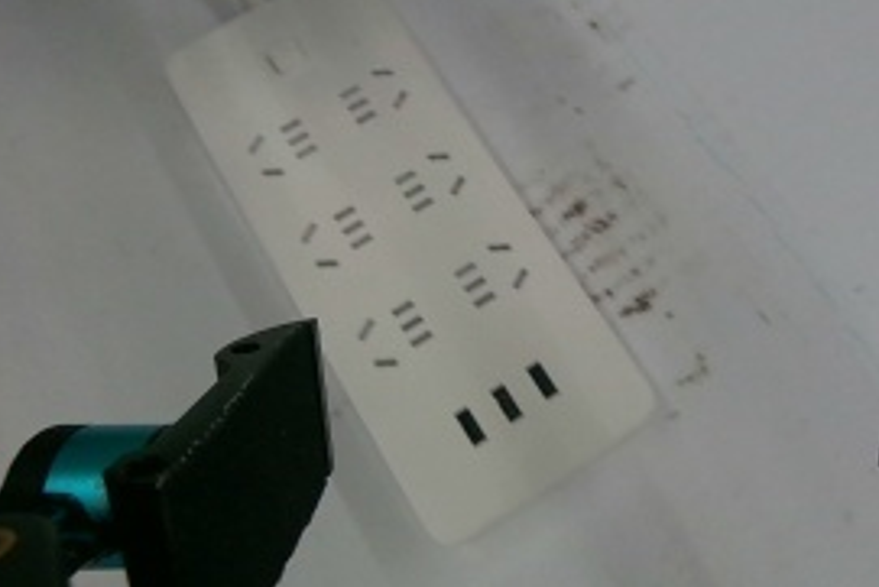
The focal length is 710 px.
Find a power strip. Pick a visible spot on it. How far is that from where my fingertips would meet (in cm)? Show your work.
Where the fingertips would meet: pixel (586, 354), depth ≈ 11.2 cm
Power strip: pixel (403, 251), depth ≈ 24.7 cm
Forward = object depth - fingertip depth = 24.7 - 11.2 = 13.5 cm
Right of the fingertips ≈ -5.3 cm
Down from the fingertips ≈ -2.8 cm
Straight-line distance = √(forward² + right² + down²) = √(13.5² + (-5.3)² + (-2.8)²) = 14.8 cm
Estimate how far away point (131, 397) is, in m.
0.265
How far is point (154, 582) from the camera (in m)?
0.064
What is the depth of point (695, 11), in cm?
30.3
